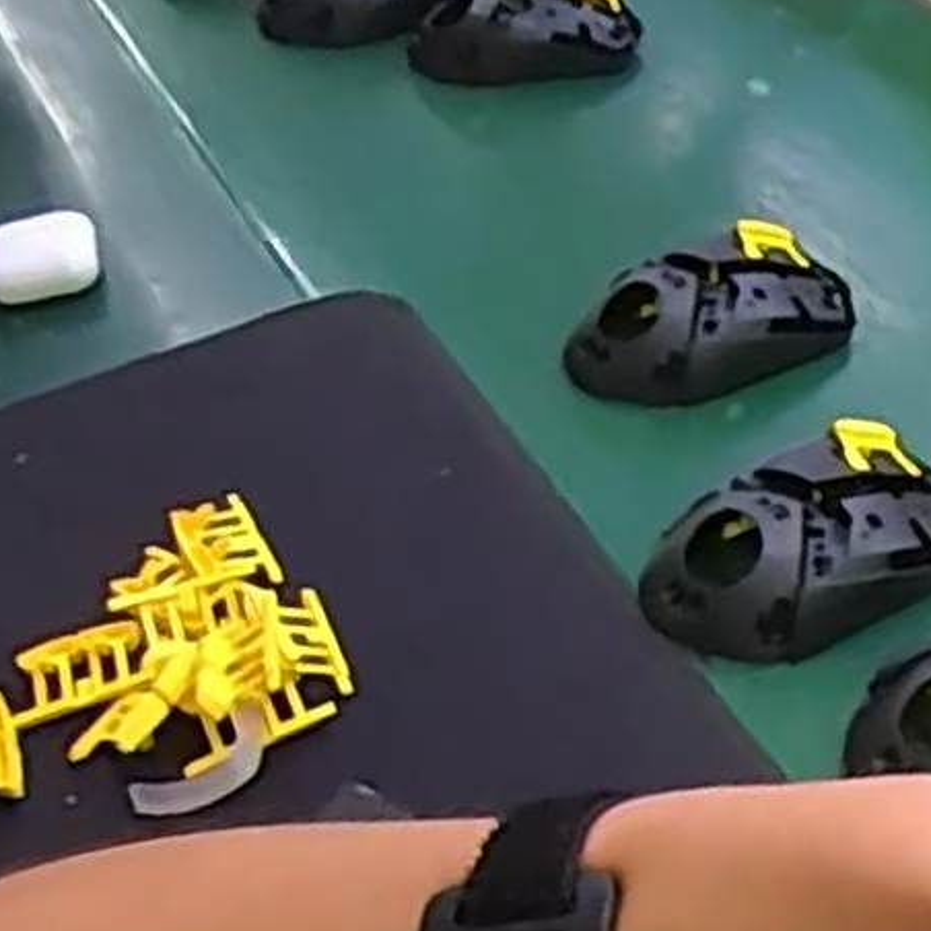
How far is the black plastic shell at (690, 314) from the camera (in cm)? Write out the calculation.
Opposite edges: (567, 377), (834, 271)
Physical span ≈ 11.3 cm
Span in the image = √((834 - 567)² + (377 - 271)²) = 287 px
Focal length ≈ 1510 px
Depth = focal length · physical span / span in the image = 1510 · 11.3 / 287 = 59.5 cm
